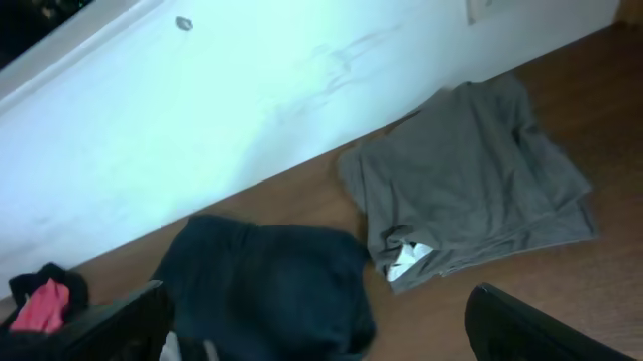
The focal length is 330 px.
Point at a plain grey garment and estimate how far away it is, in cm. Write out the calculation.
Location: (465, 186)
Edge pixels: (368, 222), (559, 148)
Apparent size = √((559 − 368)² + (222 − 148)²) = 205 px
Real size ≈ 25.1 cm
Depth = focal length × real size / apparent size = 330 × 25.1 / 205 = 40.4 cm
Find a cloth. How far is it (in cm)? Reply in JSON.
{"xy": [262, 281], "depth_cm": 55.5}
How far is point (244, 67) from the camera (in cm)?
46.7
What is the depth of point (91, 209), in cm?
66.3
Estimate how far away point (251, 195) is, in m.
0.680
